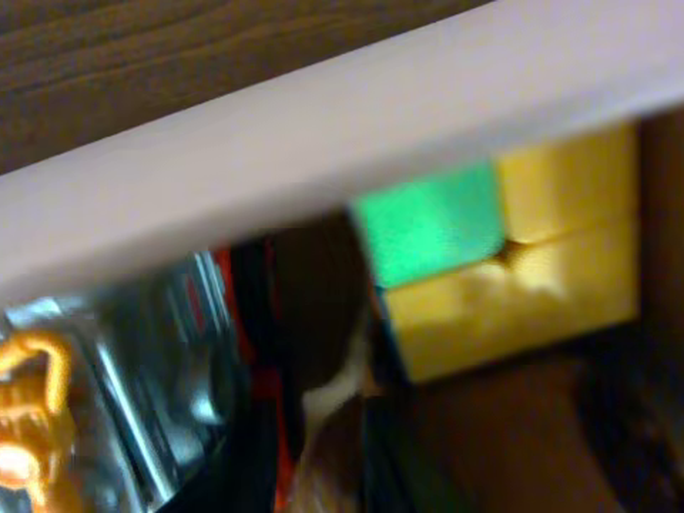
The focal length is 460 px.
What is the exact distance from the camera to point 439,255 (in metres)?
0.084

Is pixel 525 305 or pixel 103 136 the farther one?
pixel 103 136

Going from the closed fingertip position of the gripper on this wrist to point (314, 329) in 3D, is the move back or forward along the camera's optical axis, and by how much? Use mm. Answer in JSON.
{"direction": "forward", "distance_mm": 50}

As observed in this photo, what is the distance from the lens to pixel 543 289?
0.090 metres

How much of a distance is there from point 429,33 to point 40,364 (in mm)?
115

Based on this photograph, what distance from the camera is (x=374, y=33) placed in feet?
0.387

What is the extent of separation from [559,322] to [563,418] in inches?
0.73

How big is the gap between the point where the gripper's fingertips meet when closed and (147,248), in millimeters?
55

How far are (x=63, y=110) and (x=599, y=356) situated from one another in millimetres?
140

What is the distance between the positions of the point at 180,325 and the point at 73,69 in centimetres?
7.1

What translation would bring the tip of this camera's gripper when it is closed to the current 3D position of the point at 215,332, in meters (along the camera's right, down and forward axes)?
(-0.026, -0.015, 0.017)

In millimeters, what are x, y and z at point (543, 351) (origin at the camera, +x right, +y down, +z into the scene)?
(42, 20, 98)

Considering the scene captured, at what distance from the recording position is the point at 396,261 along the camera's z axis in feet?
0.274

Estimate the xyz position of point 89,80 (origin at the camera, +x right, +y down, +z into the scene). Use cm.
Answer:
(-6.4, -4.5, 11.5)

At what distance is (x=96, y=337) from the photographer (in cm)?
9.0

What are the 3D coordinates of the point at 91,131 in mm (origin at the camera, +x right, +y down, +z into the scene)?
(-66, -33, 120)

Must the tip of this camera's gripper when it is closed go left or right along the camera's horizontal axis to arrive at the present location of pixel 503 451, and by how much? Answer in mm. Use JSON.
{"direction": "right", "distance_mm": 36}

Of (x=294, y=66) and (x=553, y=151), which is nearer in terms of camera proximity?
(x=553, y=151)

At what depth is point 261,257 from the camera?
126mm

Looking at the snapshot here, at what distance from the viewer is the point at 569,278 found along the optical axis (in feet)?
0.295

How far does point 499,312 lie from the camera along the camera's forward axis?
9.1 cm

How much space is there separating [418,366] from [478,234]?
30mm

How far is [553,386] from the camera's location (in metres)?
0.095

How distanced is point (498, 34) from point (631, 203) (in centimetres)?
5.3
